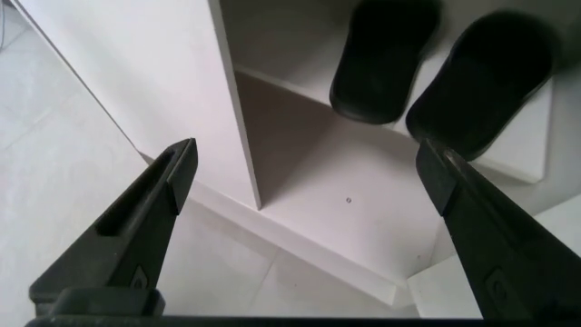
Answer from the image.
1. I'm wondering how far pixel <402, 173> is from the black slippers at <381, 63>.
Around 243 mm.
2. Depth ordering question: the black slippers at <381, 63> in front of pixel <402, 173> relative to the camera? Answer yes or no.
Yes.
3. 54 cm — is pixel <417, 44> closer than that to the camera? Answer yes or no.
Yes.
